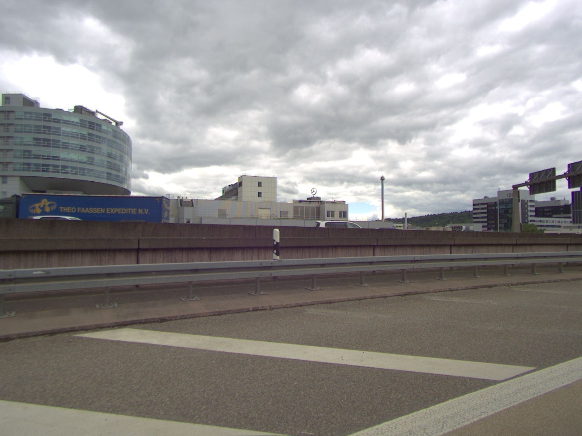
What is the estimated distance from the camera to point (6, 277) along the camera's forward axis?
4412 millimetres

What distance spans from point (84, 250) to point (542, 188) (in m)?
46.4

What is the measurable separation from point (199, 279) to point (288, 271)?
1745mm

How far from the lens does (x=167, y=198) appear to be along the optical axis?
33438 mm

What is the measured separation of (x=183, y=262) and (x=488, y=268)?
9.62 metres

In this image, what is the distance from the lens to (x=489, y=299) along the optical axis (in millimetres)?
7258

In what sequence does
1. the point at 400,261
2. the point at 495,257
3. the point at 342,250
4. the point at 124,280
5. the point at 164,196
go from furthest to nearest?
1. the point at 164,196
2. the point at 495,257
3. the point at 342,250
4. the point at 400,261
5. the point at 124,280

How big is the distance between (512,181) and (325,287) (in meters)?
43.6

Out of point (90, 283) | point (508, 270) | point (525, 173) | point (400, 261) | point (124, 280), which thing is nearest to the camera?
point (90, 283)

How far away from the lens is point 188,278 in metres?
5.77

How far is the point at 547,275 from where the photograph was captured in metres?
10.6

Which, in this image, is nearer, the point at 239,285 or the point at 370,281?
the point at 239,285

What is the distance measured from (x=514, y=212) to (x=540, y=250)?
3626cm

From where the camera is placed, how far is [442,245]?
11075 millimetres

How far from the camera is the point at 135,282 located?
527 centimetres

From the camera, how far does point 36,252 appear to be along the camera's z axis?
5693 millimetres

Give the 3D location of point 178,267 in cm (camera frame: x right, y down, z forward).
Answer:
(-181, 77, 564)

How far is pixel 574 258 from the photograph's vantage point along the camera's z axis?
11.8m

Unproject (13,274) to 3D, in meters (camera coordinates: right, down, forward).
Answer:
(-3.58, 0.69, 4.42)

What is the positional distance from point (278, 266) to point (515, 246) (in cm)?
988

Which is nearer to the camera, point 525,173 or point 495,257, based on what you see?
point 495,257

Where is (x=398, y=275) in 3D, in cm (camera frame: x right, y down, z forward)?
(262, 135, 892)
